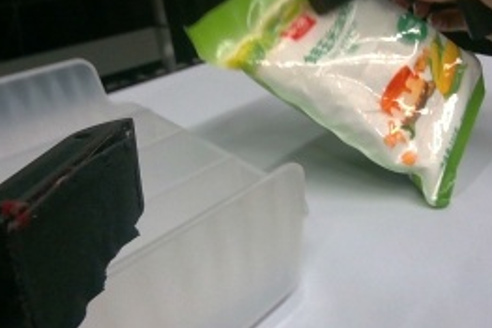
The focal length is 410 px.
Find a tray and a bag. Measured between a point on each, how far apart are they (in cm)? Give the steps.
Tray: at (186, 207), depth ≈ 27.1 cm
Bag: at (354, 74), depth ≈ 29.7 cm
Difference across the image ≈ 14.7 cm
Depth difference = 29.7 − 27.1 = 2.6 cm
Total distance = √(difference across the image² + depth difference²) = √(14.7² + 2.6²) = 14.9 cm
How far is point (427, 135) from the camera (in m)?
0.293
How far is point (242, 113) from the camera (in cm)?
43.7
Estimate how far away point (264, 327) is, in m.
0.207
